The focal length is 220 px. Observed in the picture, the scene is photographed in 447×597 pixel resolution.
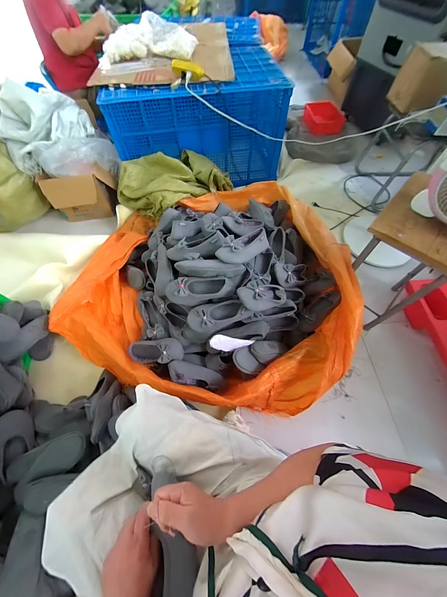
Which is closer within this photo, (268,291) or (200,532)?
(200,532)

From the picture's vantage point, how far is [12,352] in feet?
2.826

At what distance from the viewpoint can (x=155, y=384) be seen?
748 mm

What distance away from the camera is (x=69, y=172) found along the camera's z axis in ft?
3.743

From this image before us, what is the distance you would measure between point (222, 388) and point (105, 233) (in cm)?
124.0

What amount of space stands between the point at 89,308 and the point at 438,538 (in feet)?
3.977

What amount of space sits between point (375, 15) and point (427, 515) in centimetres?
288.5

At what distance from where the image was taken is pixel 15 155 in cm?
111.5

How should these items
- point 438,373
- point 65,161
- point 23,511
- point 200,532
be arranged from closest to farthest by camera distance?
point 200,532 < point 23,511 < point 438,373 < point 65,161

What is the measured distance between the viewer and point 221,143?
53.00 inches

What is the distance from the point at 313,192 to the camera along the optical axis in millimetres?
1548

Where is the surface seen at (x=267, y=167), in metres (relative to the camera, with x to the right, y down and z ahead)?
(0.307, -0.913, 1.545)

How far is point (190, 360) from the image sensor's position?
33.84 inches

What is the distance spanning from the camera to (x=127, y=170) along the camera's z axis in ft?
4.012

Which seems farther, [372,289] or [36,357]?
[372,289]

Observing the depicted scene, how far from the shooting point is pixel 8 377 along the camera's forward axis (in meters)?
0.818

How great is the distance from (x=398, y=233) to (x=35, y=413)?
4.769ft

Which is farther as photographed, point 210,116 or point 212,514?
point 210,116

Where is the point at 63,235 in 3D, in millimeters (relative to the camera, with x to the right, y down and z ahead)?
(-1011, -394, 1393)

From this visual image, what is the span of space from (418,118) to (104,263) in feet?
6.023

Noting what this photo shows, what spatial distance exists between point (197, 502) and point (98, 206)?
1516mm

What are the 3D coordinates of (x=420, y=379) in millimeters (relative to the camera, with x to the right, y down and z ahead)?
(906, 374, 1017)

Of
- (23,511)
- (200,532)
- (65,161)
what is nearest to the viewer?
(200,532)
